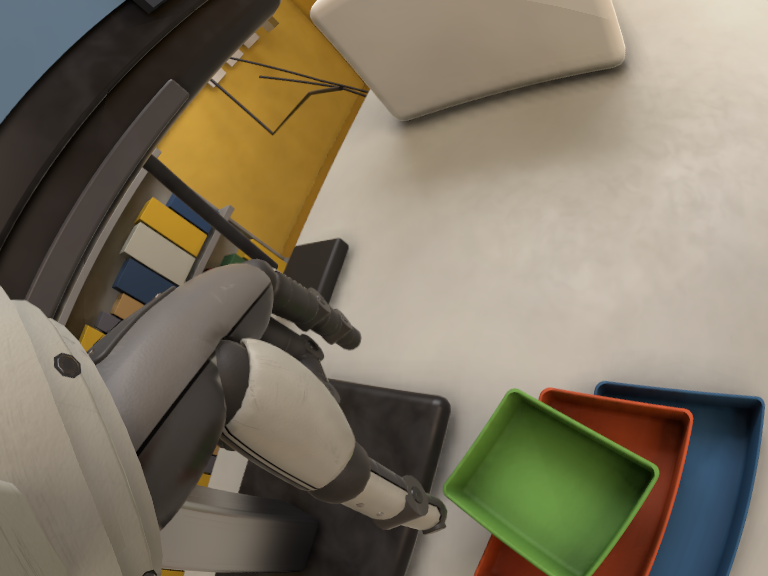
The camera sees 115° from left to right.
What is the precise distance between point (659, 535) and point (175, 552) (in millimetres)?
359

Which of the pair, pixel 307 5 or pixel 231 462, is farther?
pixel 307 5

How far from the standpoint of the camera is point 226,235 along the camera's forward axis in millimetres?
586

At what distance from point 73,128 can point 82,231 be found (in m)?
0.059

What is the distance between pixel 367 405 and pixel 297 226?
1916mm

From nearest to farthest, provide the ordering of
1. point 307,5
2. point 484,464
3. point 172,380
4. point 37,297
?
point 172,380 < point 37,297 < point 484,464 < point 307,5

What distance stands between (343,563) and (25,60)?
47.9 cm

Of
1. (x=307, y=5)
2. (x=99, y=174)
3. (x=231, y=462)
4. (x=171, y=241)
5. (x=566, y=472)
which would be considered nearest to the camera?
(x=99, y=174)

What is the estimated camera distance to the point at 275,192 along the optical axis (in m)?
2.078

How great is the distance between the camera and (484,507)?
241mm

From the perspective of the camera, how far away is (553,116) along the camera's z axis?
490 millimetres

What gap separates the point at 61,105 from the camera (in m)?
0.141

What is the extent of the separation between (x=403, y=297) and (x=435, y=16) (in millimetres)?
425

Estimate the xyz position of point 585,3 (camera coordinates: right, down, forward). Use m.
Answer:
(0.278, -0.393, 0.372)

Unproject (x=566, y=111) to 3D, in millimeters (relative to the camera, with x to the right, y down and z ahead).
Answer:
(270, -261, 479)

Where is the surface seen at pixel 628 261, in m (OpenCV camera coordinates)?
(0.249, -0.027, 0.334)

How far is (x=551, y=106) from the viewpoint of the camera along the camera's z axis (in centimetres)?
50.2

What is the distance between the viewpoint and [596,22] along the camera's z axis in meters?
0.391

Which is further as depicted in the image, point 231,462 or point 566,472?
point 231,462

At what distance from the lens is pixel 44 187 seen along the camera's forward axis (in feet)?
0.476

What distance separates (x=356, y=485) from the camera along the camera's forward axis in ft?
0.281

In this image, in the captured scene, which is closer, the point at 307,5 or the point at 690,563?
the point at 690,563

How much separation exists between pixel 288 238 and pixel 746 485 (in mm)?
2178
